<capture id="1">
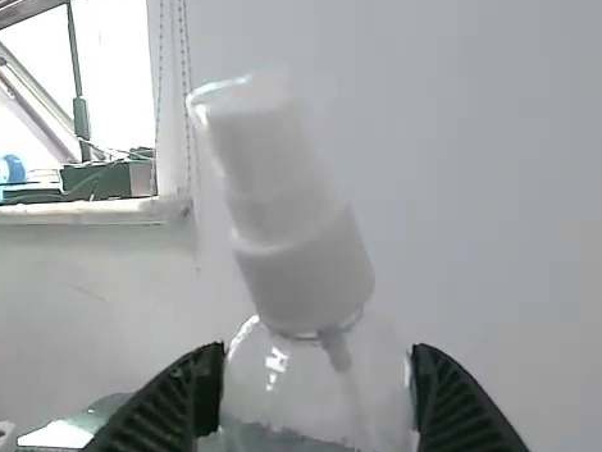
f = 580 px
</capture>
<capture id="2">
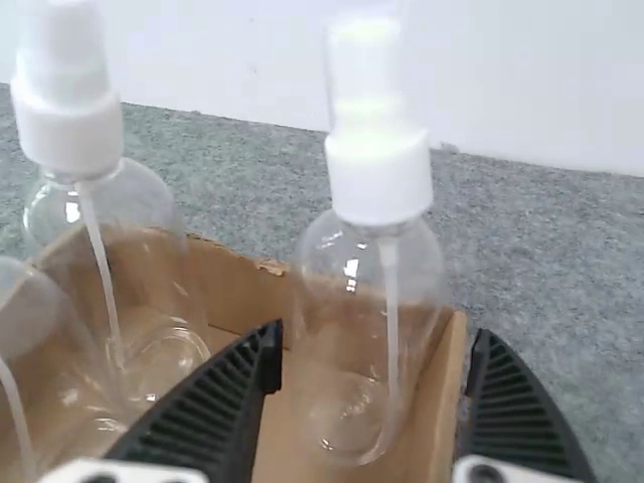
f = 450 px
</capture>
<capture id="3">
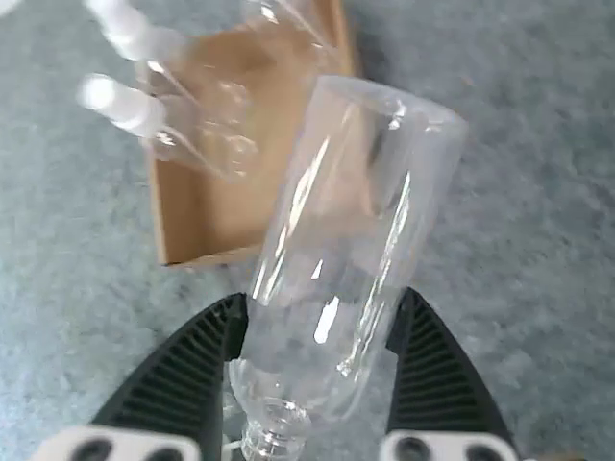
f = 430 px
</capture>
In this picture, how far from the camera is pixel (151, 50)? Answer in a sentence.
Its depth is about 248 mm.
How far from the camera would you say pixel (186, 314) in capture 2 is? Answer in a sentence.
Its depth is about 199 mm.
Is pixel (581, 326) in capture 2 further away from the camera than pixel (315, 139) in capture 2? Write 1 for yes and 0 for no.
0
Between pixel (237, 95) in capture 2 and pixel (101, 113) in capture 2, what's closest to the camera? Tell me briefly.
Looks like pixel (101, 113) in capture 2.
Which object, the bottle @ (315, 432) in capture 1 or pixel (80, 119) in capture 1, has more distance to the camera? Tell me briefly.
Farther: pixel (80, 119) in capture 1
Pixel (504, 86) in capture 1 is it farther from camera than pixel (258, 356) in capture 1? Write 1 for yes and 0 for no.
1
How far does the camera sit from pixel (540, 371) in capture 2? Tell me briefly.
Roughly 201 mm.
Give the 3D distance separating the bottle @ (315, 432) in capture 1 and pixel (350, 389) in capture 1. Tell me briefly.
Close to 10 mm.
